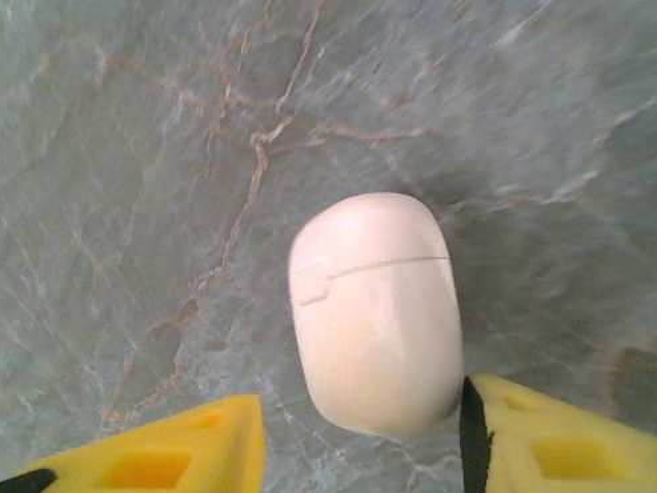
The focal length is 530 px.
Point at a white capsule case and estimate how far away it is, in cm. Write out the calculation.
Location: (375, 305)
Opposite edges: (359, 196), (393, 435)
Apparent span = sqrt((393 - 359)^2 + (435 - 196)^2) = 241 px
Physical span: about 4.1 cm
Distance from the camera = focal length * physical span / apparent span = 530 * 4.1 / 241 = 9.0 cm
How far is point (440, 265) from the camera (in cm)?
8.9
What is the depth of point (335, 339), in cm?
8.7
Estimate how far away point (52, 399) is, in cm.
20.9
